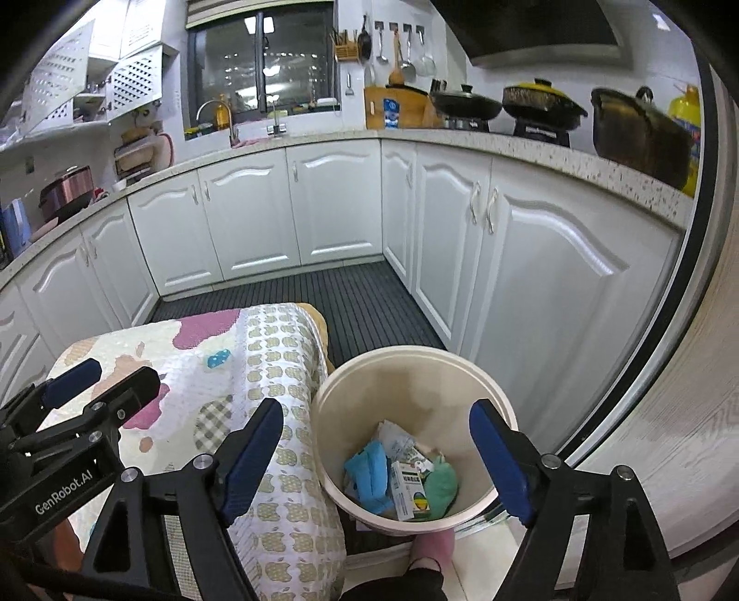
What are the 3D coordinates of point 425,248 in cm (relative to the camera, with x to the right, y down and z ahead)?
(19.6, -29.7, 101.3)

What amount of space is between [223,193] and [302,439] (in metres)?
1.377

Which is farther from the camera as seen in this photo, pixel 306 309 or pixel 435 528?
pixel 306 309

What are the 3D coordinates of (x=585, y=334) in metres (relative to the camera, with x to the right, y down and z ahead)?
(0.362, 0.010, 0.387)

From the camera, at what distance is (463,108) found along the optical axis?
841 millimetres

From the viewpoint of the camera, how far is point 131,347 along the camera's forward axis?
346mm

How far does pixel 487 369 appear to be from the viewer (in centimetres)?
73.9

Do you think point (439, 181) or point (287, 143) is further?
point (287, 143)

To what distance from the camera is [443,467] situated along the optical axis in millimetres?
447

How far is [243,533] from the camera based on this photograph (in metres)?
0.170

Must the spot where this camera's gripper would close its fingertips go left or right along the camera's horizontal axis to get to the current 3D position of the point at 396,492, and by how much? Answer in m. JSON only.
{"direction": "right", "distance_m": 0.036}

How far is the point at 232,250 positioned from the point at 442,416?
1.386 metres

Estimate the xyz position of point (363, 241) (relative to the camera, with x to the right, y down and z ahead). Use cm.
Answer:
(-5.3, -48.7, 155.1)

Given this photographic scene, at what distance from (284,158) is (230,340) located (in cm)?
117.5

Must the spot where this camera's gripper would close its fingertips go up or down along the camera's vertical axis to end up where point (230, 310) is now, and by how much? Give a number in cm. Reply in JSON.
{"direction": "up", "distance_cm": 6.4}

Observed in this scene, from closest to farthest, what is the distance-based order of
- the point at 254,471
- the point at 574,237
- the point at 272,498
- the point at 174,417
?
1. the point at 254,471
2. the point at 272,498
3. the point at 174,417
4. the point at 574,237

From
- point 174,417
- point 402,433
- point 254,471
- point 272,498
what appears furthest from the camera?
point 402,433

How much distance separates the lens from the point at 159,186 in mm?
1014

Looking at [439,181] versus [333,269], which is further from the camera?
[333,269]

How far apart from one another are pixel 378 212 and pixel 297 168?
49.7 cm

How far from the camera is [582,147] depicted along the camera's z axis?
0.606 metres

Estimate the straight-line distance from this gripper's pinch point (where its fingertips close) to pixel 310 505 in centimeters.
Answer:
14.6

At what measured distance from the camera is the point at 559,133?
0.534m

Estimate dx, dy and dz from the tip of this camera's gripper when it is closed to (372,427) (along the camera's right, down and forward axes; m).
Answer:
(-0.001, 0.147, 0.379)

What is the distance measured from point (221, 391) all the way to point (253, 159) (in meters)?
1.268

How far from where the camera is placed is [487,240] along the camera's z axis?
0.627 m

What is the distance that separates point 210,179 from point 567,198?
4.728 ft
